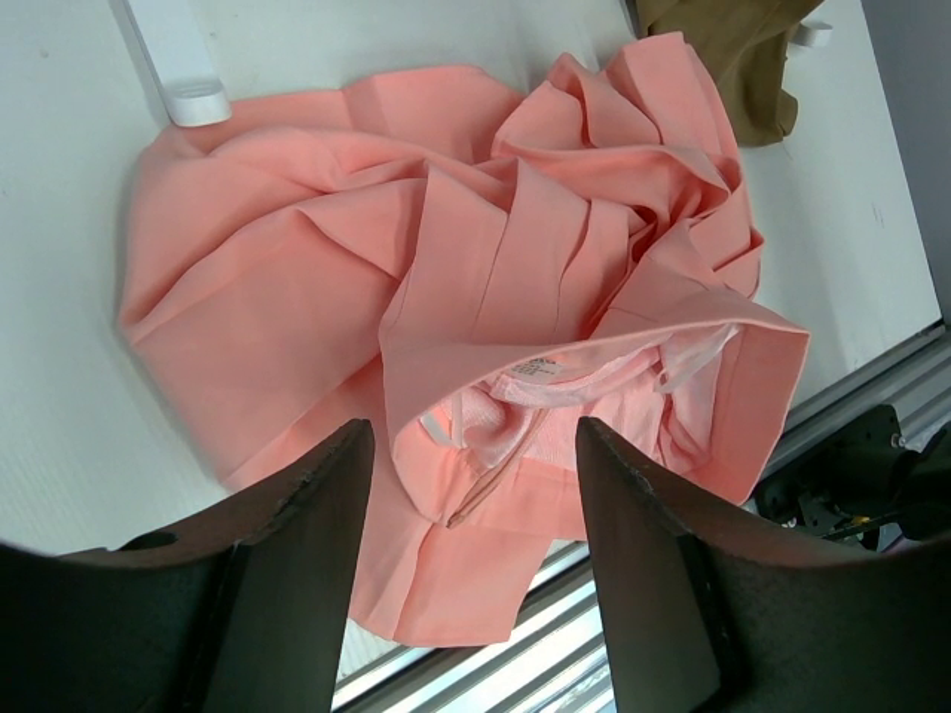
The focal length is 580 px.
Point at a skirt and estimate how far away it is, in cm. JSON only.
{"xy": [446, 268], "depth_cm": 31.0}
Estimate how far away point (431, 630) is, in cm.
33.1
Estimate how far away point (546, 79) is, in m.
0.39
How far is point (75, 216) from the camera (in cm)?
28.3
